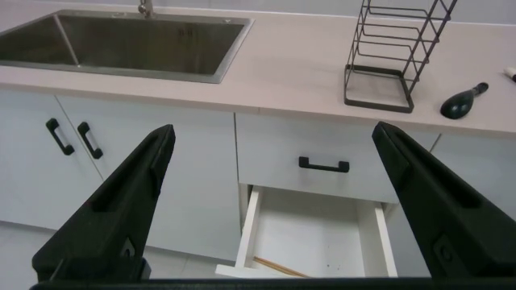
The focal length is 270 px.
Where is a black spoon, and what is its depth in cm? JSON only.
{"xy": [457, 105], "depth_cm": 44.4}
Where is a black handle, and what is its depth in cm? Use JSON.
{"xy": [67, 149], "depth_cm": 64.2}
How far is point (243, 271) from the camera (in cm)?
50.5
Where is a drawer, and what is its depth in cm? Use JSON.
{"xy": [318, 234], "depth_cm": 73.0}
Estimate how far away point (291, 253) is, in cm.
69.2
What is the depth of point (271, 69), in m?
0.581
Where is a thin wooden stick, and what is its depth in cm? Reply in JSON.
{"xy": [287, 271], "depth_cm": 65.8}
